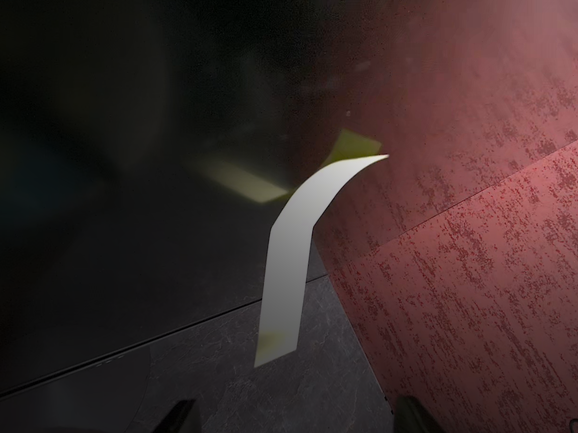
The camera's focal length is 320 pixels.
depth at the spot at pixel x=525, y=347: 572mm.
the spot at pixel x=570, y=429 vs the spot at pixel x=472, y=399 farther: The spot at pixel x=472, y=399.
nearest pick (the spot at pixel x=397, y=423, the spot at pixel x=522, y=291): The spot at pixel x=397, y=423.
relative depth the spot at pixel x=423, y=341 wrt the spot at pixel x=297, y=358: 122mm.
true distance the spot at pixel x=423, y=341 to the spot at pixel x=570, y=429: 272mm.
